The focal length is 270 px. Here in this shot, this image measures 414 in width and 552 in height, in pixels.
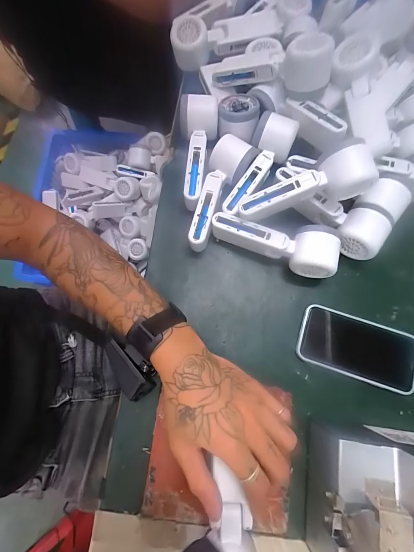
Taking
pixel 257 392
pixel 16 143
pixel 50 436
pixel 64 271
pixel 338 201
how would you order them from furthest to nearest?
1. pixel 16 143
2. pixel 50 436
3. pixel 338 201
4. pixel 64 271
5. pixel 257 392

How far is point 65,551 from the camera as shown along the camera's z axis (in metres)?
0.678

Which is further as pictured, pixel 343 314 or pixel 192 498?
pixel 343 314

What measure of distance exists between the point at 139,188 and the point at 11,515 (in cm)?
108.9

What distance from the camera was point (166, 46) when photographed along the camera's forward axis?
43.9 centimetres

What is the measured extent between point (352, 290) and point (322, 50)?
304 mm

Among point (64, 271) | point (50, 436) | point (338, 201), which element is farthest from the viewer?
point (50, 436)

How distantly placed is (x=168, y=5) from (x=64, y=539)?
1229 mm

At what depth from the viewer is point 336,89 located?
0.370m

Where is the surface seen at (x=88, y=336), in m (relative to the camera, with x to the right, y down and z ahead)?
(-0.199, 0.102, 0.458)

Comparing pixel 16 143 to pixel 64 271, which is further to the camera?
pixel 16 143

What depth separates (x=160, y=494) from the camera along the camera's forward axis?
27.3cm

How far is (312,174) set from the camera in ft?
1.066

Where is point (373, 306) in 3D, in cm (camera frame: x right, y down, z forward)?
(22.6, 4.1, 36.9)

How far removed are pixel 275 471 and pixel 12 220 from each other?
1.166 feet

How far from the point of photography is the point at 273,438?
24.3 centimetres

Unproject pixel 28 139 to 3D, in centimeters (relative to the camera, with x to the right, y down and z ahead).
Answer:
(-79.4, -60.5, 120.7)

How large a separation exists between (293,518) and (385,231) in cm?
35.0

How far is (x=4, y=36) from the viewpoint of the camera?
67.6 centimetres

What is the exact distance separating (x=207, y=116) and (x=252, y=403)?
38.1 centimetres

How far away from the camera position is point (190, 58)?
441 millimetres

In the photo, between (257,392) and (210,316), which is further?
(210,316)

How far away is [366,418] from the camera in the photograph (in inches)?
13.03
